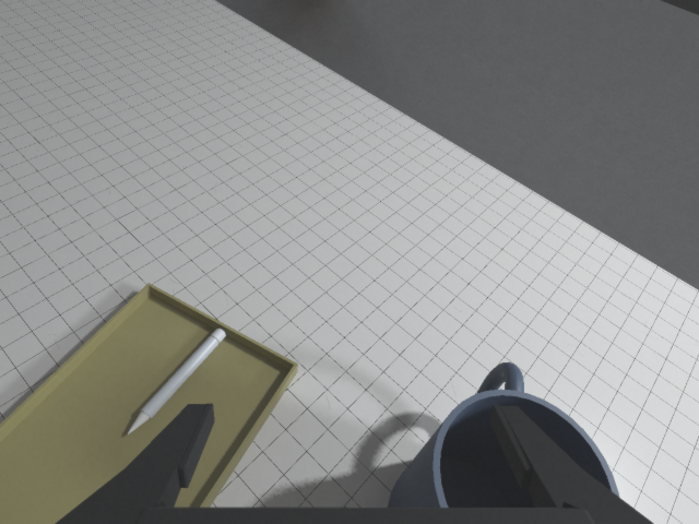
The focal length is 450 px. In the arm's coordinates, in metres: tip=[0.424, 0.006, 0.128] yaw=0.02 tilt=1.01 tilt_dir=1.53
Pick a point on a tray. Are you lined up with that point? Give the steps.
Tray: pixel (113, 393)
Where the gripper would land if it went straight down: (318, 514)
Gap right in the image: about -0.138 m
Gap up in the image: about 0.069 m
Image right, in the arm's axes = (cos(yaw), sin(yaw)) = (cos(0.02), sin(0.02)) = (1.000, 0.020)
Image up, in the arm's axes = (-sin(yaw), cos(yaw)) = (-0.020, 1.000)
Move = gap right * image right + gap up * image up = -0.138 * (1.000, 0.020) + 0.069 * (-0.020, 1.000) = (-0.139, 0.066) m
Goal = tip + move = (0.424, 0.006) + (-0.139, 0.066) = (0.285, 0.072) m
Distance to move = sqrt((-0.139)^2 + 0.066^2) = 0.154 m
Lined up (within 0.02 m)? 0.154 >= 0.02, so no
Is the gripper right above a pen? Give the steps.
Pen: pixel (178, 378)
Where the gripper would land if it went straight down: (318, 514)
Gap right in the image: about -0.096 m
Gap up in the image: about 0.077 m
Image right, in the arm's axes = (cos(yaw), sin(yaw)) = (cos(0.02), sin(0.02)) = (1.000, 0.020)
Image up, in the arm's axes = (-sin(yaw), cos(yaw)) = (-0.020, 1.000)
Move = gap right * image right + gap up * image up = -0.096 * (1.000, 0.020) + 0.077 * (-0.020, 1.000) = (-0.098, 0.075) m
Goal = tip + move = (0.424, 0.006) + (-0.098, 0.075) = (0.326, 0.081) m
Distance to move = sqrt((-0.098)^2 + 0.075^2) = 0.123 m
Lined up (within 0.02 m)? 0.123 >= 0.02, so no
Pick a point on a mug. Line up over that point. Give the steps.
Mug: pixel (482, 455)
Where the gripper would land if it went straight down: (318, 514)
Gap right in the image: about 0.100 m
Gap up in the image: about 0.030 m
Image right, in the arm's axes = (cos(yaw), sin(yaw)) = (cos(0.02), sin(0.02)) = (1.000, 0.020)
Image up, in the arm's axes = (-sin(yaw), cos(yaw)) = (-0.020, 1.000)
Move = gap right * image right + gap up * image up = 0.100 * (1.000, 0.020) + 0.030 * (-0.020, 1.000) = (0.099, 0.032) m
Goal = tip + move = (0.424, 0.006) + (0.099, 0.032) = (0.523, 0.038) m
Distance to move = sqrt(0.099^2 + 0.032^2) = 0.104 m
Lined up before the move (within 0.02 m)? 0.104 >= 0.02, so no
